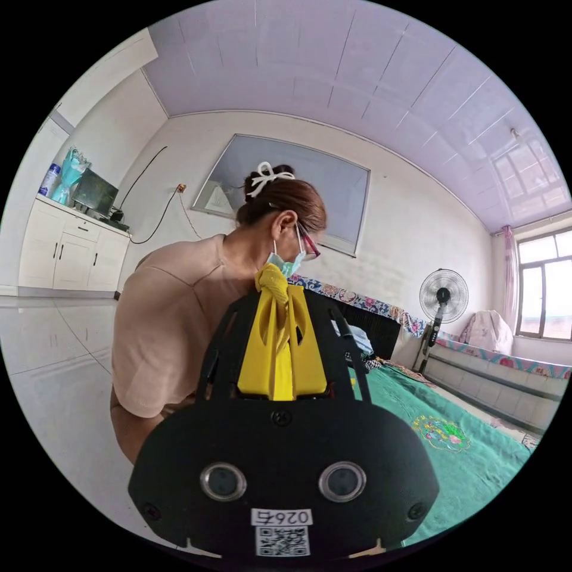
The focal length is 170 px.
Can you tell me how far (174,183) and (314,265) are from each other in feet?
9.398

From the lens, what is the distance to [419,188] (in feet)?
8.066

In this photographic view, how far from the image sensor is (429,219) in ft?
8.023

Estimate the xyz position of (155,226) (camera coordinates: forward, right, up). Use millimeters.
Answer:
(2177, -2257, 1082)

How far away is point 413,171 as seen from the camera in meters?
2.474

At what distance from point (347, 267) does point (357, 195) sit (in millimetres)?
1246

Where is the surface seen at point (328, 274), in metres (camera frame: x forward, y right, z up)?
(2.349, 0.563, 0.230)

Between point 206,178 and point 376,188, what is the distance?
2.947 metres

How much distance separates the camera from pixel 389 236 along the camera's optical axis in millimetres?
2403

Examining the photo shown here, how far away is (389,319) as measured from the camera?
7.102 ft

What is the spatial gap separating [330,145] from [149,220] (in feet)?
11.613

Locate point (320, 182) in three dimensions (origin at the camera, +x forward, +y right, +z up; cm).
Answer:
(236.9, 50.3, 174.0)

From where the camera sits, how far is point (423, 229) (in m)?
2.433

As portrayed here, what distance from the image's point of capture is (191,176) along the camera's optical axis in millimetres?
2246

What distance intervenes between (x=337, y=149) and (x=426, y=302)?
9.855 feet

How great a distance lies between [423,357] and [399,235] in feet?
6.860

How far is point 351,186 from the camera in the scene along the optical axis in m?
2.386

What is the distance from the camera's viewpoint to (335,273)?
235.4 centimetres
